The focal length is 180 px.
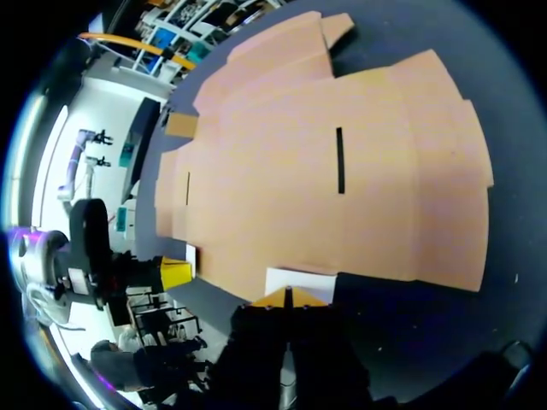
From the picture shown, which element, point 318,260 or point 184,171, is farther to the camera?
point 184,171

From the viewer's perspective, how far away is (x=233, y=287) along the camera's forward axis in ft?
0.473

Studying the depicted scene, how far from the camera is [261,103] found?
153 mm

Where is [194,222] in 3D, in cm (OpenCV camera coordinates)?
(-10.9, 0.3, 19.4)

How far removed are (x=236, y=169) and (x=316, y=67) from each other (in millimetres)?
126

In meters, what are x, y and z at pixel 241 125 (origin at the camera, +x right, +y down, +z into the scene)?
(-0.046, -0.097, 0.164)

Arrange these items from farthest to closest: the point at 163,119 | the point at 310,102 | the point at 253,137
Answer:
the point at 163,119
the point at 253,137
the point at 310,102

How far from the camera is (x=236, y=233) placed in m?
0.149

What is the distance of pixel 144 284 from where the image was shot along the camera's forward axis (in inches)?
5.19

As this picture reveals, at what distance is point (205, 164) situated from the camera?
194 mm

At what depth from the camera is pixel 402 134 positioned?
0.081m

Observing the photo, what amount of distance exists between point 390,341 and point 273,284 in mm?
88

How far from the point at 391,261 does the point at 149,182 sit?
544 mm

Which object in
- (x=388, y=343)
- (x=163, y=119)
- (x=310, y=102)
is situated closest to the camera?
(x=388, y=343)

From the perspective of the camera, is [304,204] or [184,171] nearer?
[304,204]

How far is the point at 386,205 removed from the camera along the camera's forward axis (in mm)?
86

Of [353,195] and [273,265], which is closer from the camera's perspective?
[353,195]

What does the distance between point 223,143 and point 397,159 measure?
170 mm

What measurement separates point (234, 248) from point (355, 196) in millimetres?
106

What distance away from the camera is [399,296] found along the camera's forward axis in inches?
3.03

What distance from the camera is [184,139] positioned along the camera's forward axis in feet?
0.850

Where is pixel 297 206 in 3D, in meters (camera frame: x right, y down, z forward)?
(0.008, -0.009, 0.118)

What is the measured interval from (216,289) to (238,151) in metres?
0.140
